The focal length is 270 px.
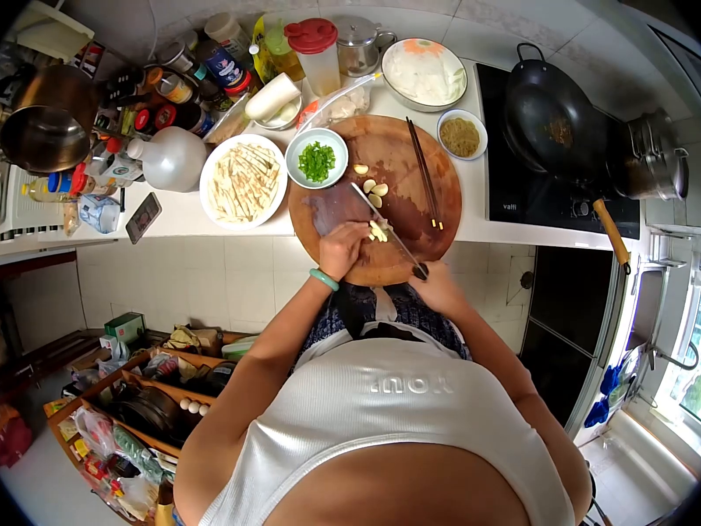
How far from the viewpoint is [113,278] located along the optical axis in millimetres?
1496

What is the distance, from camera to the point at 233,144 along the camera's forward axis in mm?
531

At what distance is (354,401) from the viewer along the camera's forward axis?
0.731 feet

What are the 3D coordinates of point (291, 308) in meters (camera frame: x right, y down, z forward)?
(-0.104, 0.081, 0.466)

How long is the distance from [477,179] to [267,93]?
533mm

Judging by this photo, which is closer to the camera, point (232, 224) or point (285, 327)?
point (285, 327)

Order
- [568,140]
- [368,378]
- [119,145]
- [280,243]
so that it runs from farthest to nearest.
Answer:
[280,243]
[568,140]
[119,145]
[368,378]

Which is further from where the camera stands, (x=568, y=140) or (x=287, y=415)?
(x=568, y=140)

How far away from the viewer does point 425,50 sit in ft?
1.626

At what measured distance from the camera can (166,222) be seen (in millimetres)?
625

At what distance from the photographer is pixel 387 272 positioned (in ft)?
1.873

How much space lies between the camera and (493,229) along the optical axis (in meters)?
0.646

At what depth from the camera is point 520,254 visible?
1458mm

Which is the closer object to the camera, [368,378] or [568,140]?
[368,378]

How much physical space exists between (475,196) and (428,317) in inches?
13.64

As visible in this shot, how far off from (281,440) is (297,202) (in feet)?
1.522

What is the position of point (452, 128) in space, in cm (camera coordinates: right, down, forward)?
(23.5, -30.8, 53.5)

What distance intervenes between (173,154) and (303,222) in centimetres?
33.3

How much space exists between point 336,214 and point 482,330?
36.1cm

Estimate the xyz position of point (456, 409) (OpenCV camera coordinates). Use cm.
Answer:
(9.8, 13.7, 21.0)

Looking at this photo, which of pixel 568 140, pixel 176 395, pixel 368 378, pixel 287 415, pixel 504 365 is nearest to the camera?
pixel 287 415

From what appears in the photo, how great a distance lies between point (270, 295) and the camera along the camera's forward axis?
1.467 m

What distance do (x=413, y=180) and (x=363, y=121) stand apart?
169 millimetres
